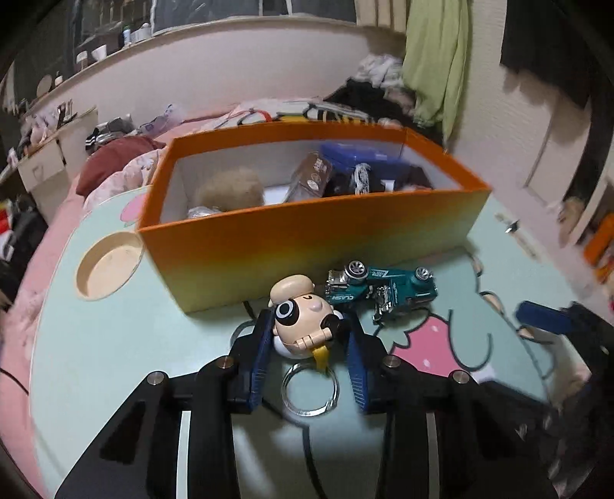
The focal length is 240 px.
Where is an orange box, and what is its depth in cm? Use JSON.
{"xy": [225, 258], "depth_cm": 10.9}
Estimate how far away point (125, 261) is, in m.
0.155
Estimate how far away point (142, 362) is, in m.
0.104
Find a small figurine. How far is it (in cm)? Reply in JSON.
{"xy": [306, 321], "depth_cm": 10.0}
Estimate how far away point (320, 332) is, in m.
0.098
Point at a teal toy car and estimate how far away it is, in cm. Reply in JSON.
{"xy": [397, 291], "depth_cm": 12.4}
